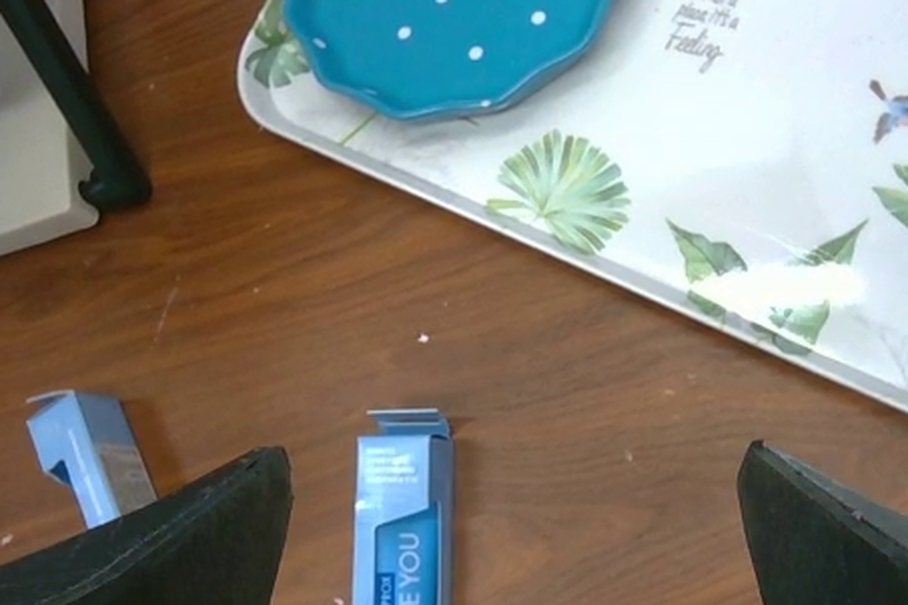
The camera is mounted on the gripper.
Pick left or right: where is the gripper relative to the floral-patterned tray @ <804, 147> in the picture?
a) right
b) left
b

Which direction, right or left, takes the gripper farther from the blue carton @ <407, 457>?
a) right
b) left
a

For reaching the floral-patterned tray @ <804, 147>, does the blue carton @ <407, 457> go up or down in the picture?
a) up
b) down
a

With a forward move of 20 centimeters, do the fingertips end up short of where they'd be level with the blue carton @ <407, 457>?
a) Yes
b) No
b

